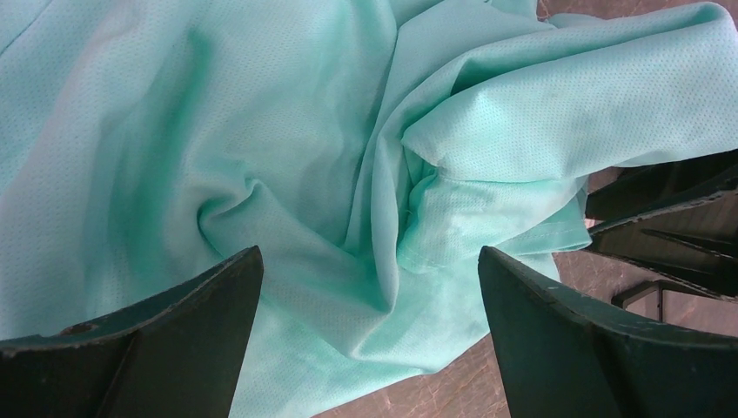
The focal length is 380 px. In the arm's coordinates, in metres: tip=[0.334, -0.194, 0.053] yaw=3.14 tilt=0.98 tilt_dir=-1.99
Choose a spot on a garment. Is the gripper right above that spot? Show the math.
Garment: pixel (370, 137)
Going straight down, the gripper lands at: (336, 249)
Offset right in the image ≈ 0.020 m
Offset up in the image ≈ 0.054 m
Image right, in the arm's axes = (cos(yaw), sin(yaw)) = (cos(3.14), sin(3.14)) = (-1.000, 0.002)
Image up, in the arm's axes = (-sin(yaw), cos(yaw)) = (-0.002, -1.000)
Move = offset right × image right + offset up × image up = 0.020 × (-1.000, 0.002) + 0.054 × (-0.002, -1.000) = (-0.020, -0.054) m
Goal = tip + move = (0.334, -0.194) + (-0.020, -0.054) = (0.314, -0.248) m
Length of the move = √((-0.020)² + (-0.054)²) = 0.058 m
Lined up (within 0.02 m)? 0.058 ≥ 0.02, so no
